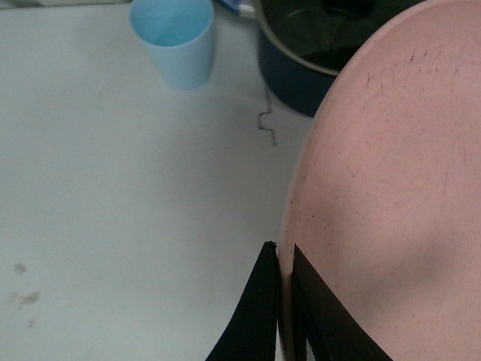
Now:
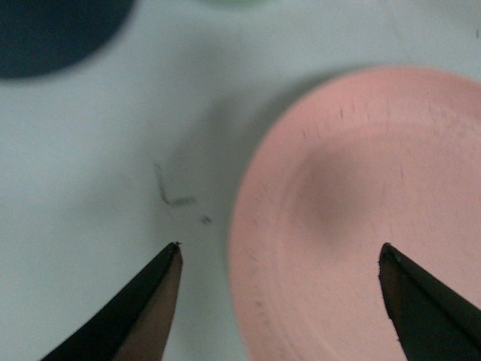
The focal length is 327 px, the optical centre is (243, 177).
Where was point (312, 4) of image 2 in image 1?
out of view
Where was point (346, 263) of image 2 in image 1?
out of view
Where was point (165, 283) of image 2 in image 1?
on the gripper
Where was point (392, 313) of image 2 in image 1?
on the gripper
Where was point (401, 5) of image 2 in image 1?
out of view
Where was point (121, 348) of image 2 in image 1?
on the gripper
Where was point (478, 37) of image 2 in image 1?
out of view
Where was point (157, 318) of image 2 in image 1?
on the gripper
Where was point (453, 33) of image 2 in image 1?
out of view
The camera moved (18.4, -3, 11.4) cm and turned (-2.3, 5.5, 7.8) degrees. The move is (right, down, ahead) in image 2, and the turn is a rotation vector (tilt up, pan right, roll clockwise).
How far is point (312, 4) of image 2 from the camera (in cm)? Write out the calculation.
Same point in image 1: out of view, so can't triangulate
Estimated depth ≈ 27.0 cm
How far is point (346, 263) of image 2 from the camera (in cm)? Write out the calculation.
Same point in image 1: out of view, so can't triangulate
Estimated depth ≈ 20.8 cm
